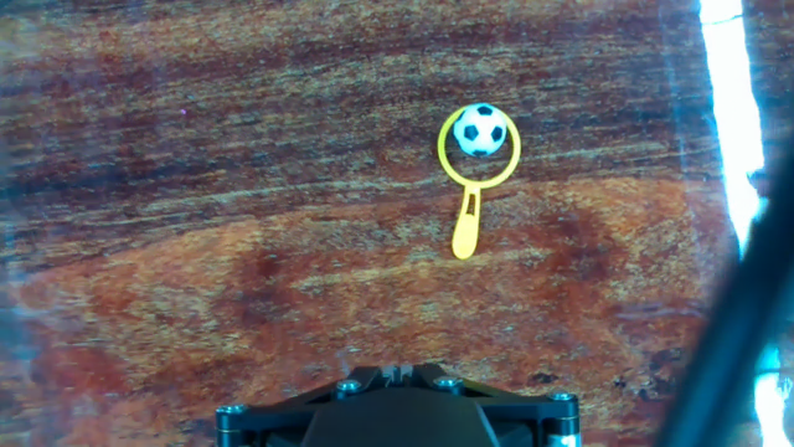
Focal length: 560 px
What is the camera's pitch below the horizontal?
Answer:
86 degrees
